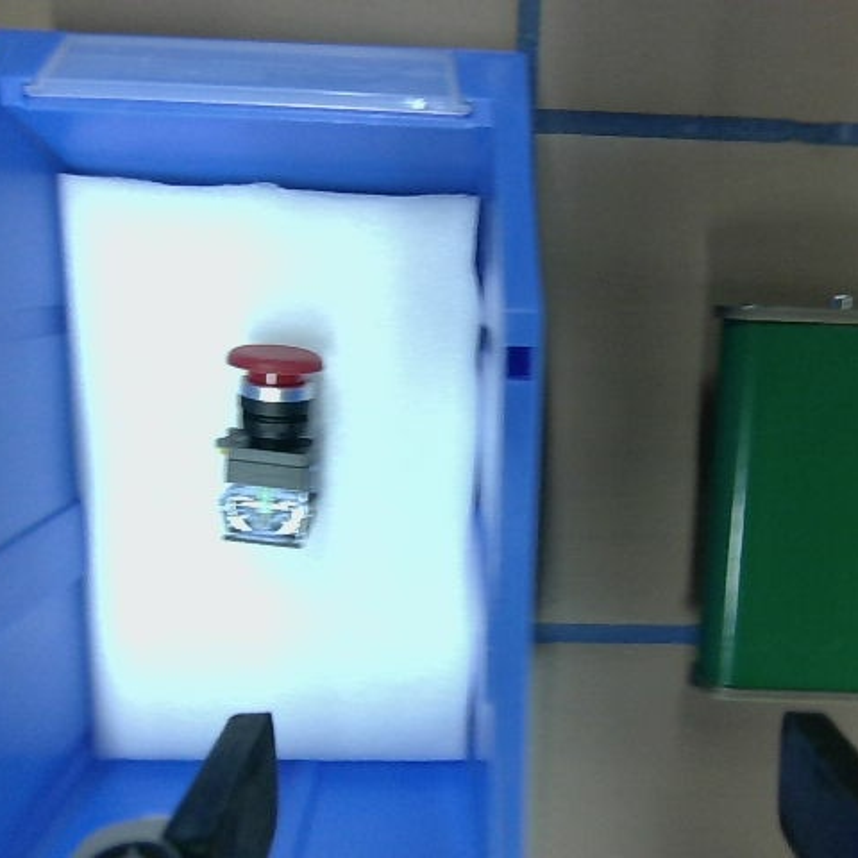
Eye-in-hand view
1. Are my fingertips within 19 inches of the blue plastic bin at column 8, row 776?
Yes
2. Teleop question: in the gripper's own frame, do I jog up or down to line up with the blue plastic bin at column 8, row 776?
Down
